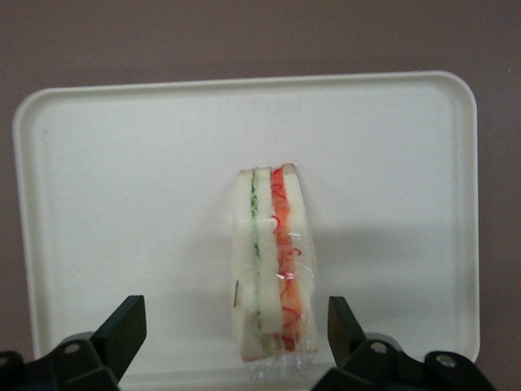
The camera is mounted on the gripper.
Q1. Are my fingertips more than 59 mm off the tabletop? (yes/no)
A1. yes

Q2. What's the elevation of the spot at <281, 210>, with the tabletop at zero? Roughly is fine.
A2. Its height is 47 mm.

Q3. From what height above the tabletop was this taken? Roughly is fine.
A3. It's 274 mm up.

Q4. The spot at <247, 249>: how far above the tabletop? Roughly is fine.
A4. It's 66 mm up.

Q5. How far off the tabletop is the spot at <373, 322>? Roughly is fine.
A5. Its height is 0 mm.

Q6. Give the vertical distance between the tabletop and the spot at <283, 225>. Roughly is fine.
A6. Its height is 56 mm.

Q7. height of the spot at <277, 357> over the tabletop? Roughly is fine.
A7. It's 100 mm up.

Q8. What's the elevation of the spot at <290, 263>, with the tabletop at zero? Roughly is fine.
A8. It's 73 mm up.

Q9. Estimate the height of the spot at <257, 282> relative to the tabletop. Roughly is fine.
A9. Its height is 81 mm.

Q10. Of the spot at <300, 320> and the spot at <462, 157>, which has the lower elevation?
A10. It's the spot at <462, 157>.

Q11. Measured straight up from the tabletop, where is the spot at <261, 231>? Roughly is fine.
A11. It's 60 mm up.

